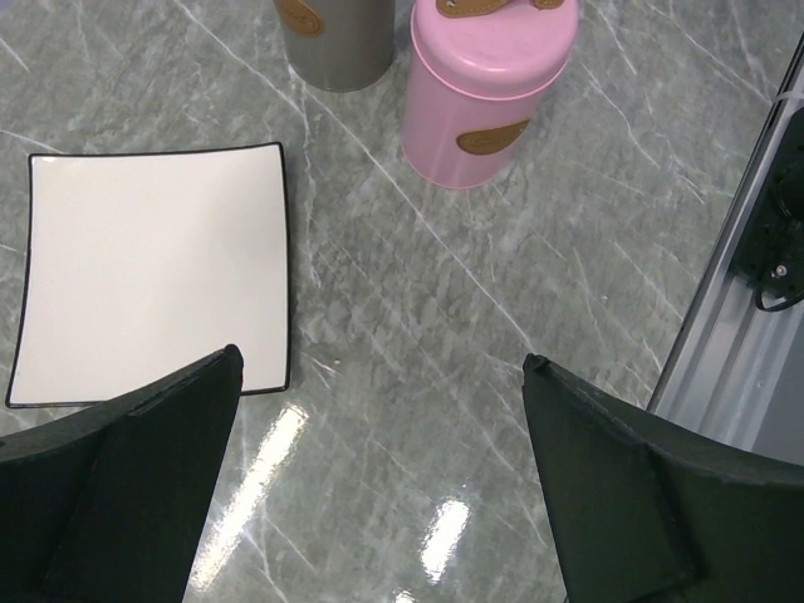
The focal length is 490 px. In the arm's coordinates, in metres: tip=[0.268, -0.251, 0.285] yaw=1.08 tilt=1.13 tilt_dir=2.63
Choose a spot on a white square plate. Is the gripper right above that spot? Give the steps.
White square plate: pixel (157, 251)
Spot straight below the gripper: (375, 404)
Gap right in the image ≈ -0.188 m
Gap up in the image ≈ 0.122 m
Image right, in the arm's axes = (cos(yaw), sin(yaw)) = (cos(1.08), sin(1.08)) = (0.471, 0.882)
Image up, in the arm's axes = (-sin(yaw), cos(yaw)) = (-0.882, 0.471)
Move = gap right × image right + gap up × image up = -0.188 × (0.471, 0.882) + 0.122 × (-0.882, 0.471) = (-0.196, -0.108) m
Target = tip + move = (0.268, -0.251) + (-0.196, -0.108) = (0.072, -0.359) m
Length of the move = √((-0.196)² + (-0.108)²) = 0.224 m
Lined up (within 0.02 m)? 0.224 ≥ 0.02, so no
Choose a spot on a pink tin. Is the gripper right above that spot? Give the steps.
Pink tin: pixel (484, 69)
Spot straight below the gripper: (375, 404)
Gap right in the image ≈ 0.061 m
Gap up in the image ≈ 0.198 m
Image right, in the arm's axes = (cos(yaw), sin(yaw)) = (cos(1.08), sin(1.08)) = (0.471, 0.882)
Image up, in the arm's axes = (-sin(yaw), cos(yaw)) = (-0.882, 0.471)
Move = gap right × image right + gap up × image up = 0.061 × (0.471, 0.882) + 0.198 × (-0.882, 0.471) = (-0.146, 0.147) m
Target = tip + move = (0.268, -0.251) + (-0.146, 0.147) = (0.122, -0.104) m
Length of the move = √((-0.146)² + 0.147²) = 0.207 m
Lined up (within 0.02 m)? 0.207 ≥ 0.02, so no
